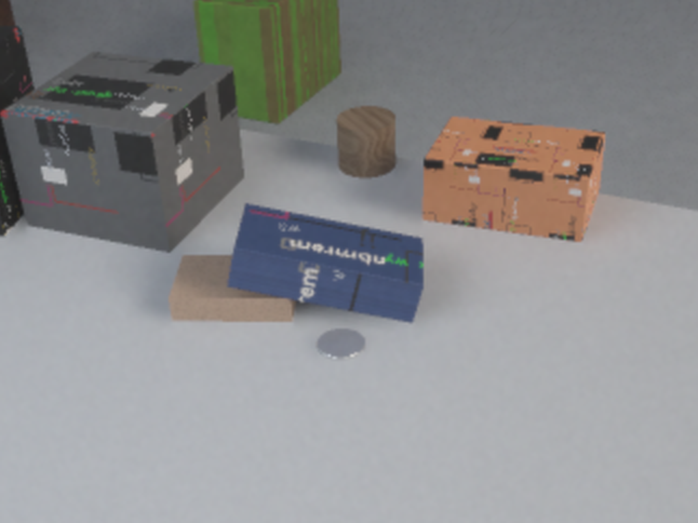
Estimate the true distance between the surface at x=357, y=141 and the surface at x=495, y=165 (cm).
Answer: 10.0 centimetres
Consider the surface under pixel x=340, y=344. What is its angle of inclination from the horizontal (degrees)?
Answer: 1°
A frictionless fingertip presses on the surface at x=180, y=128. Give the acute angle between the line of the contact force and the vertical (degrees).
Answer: 89°
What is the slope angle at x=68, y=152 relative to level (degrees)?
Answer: 90°
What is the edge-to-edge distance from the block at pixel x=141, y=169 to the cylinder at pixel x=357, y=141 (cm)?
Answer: 5.9 centimetres
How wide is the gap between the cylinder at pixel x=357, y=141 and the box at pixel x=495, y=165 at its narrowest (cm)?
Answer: 3.5 centimetres
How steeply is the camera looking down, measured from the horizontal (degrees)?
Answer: 32°
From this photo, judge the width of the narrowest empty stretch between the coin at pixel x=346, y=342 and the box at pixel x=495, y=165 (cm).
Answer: 11.2 centimetres
